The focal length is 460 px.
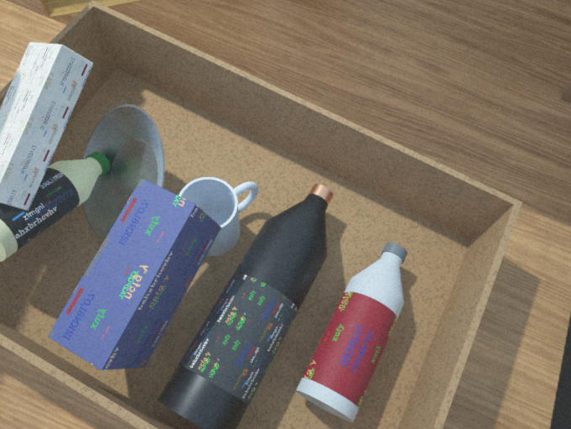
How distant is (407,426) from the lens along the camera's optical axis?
0.501 metres

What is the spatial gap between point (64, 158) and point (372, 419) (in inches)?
21.00

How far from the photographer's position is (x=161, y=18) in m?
2.018

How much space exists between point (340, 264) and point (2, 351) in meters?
0.423

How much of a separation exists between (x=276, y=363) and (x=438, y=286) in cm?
23.5

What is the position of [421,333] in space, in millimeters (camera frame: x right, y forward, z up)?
(172, 580, -150)

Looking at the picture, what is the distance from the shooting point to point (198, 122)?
2.269 ft

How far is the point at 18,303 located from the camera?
568 mm

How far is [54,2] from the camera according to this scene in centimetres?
201.3

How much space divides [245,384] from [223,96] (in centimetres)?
38.0

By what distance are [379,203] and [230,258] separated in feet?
0.729

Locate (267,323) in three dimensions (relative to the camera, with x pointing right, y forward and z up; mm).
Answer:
(-19, 493, -117)

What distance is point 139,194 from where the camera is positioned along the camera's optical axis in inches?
17.89

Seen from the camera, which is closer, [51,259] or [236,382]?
[236,382]

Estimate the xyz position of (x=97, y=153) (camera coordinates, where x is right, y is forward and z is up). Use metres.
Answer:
(-0.244, 0.606, 0.079)

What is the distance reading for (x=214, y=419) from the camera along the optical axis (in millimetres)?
451

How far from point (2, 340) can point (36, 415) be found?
5.35 inches

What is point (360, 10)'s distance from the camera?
82.99 inches

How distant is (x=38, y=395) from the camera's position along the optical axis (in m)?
0.529
